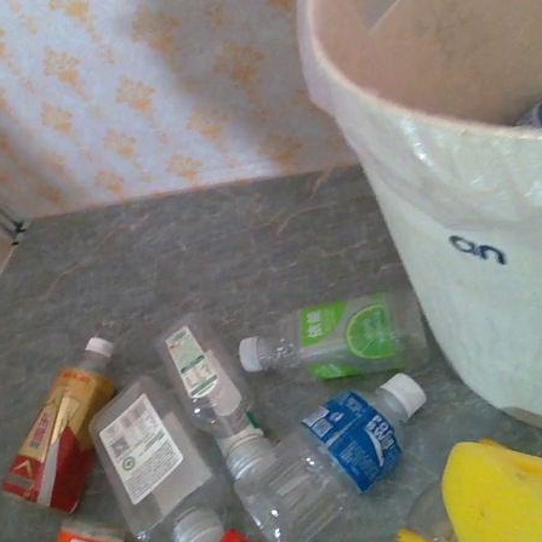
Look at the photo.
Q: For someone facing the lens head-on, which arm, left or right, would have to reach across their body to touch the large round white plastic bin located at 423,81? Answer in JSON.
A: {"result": "right"}
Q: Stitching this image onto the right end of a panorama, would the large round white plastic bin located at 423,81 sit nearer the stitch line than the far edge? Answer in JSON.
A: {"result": "no"}
